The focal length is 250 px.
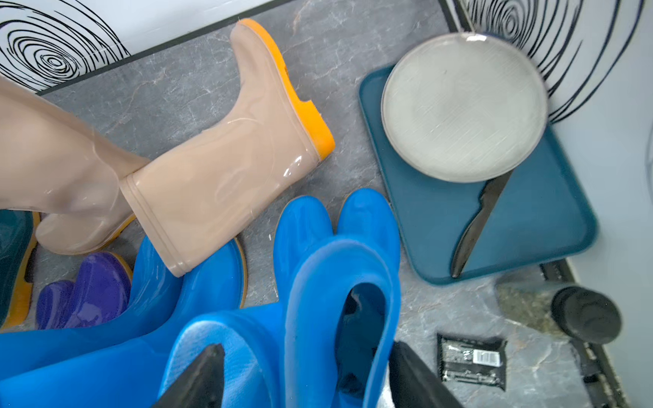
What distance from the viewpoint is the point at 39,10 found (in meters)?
0.403

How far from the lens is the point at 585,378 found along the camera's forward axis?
0.330 metres

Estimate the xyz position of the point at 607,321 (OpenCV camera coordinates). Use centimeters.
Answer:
(23.2, 9.2, 23.0)

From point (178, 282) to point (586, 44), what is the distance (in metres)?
0.556

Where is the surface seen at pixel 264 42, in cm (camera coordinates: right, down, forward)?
(-8.9, -20.9, 35.1)

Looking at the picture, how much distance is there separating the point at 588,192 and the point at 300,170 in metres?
0.356

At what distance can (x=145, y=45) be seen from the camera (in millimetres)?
499

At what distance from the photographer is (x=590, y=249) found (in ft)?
1.102

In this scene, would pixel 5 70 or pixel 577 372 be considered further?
pixel 5 70

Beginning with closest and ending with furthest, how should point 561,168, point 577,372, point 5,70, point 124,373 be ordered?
point 124,373 → point 577,372 → point 561,168 → point 5,70

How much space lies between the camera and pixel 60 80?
51.1cm

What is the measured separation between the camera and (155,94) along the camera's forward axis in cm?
45.6

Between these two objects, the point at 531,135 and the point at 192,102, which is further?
the point at 192,102

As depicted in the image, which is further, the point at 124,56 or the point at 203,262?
the point at 124,56

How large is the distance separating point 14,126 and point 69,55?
428 millimetres

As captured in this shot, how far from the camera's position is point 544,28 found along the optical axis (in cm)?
34.3

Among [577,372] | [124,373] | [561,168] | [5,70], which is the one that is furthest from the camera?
[5,70]

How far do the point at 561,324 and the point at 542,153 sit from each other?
21.6 centimetres

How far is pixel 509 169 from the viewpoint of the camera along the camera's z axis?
34.2 centimetres

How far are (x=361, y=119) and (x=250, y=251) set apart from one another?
258mm

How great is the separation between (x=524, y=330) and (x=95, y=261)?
599mm

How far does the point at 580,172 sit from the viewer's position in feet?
1.110

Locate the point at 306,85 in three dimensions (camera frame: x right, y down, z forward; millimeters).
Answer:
(-36, -184, 426)
